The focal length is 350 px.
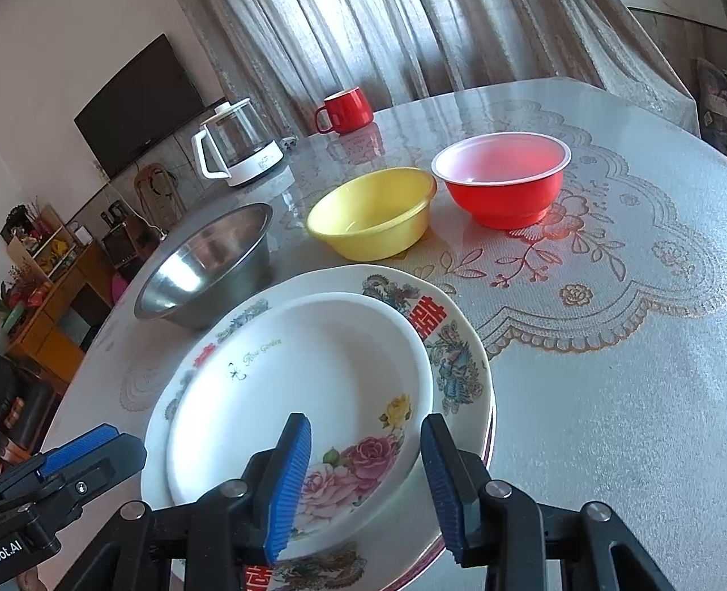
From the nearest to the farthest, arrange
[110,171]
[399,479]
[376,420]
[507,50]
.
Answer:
[399,479], [376,420], [507,50], [110,171]

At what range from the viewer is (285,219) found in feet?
1.42

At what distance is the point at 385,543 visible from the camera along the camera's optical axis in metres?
0.10

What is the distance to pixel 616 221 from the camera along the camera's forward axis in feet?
0.72

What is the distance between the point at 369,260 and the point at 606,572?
10.32 inches

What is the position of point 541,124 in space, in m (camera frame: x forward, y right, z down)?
(0.406, 0.249, -0.250)

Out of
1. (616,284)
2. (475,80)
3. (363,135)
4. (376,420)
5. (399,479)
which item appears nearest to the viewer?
(399,479)

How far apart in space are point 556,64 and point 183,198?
2328 mm

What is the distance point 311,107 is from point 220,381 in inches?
71.91

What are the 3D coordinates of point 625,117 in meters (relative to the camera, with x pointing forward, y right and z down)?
(0.362, 0.390, -0.283)

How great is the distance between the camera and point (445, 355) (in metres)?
0.15

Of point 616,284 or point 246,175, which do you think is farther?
point 246,175

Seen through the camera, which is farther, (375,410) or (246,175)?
(246,175)

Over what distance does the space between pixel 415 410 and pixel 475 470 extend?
51 millimetres

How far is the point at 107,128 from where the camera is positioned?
5.531ft

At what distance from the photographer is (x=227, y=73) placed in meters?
1.50

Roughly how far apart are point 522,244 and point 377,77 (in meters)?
1.67

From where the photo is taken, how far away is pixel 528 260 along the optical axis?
0.23m

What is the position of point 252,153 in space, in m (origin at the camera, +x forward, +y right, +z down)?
(0.638, -0.221, -0.291)

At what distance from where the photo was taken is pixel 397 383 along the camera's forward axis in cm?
16.0

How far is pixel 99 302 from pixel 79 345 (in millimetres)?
455

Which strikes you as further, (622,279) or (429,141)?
(429,141)

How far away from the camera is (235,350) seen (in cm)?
21.0
